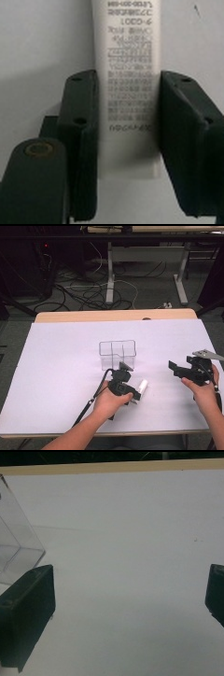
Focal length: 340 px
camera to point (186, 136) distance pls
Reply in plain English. Point (186, 136) has a depth from the camera of 3.3 inches.
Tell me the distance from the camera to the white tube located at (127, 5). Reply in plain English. The distance from the camera to the white tube located at (127, 5) comes out to 3.8 inches.
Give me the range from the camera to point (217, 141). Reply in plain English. The camera sees point (217, 141) at a depth of 3.0 inches.
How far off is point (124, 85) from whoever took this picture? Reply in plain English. The distance from the camera to point (124, 85) comes out to 3.9 inches.
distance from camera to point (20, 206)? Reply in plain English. In camera coordinates, point (20, 206) has a depth of 2.2 inches.
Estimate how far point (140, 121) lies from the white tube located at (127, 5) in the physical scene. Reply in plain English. distance from the white tube located at (127, 5) to point (140, 121) is roughly 1.3 inches
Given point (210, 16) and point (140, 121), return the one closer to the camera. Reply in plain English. Of point (140, 121) and point (210, 16), the one nearer the lens is point (140, 121).
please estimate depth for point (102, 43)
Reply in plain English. Point (102, 43) is at a depth of 3.8 inches.
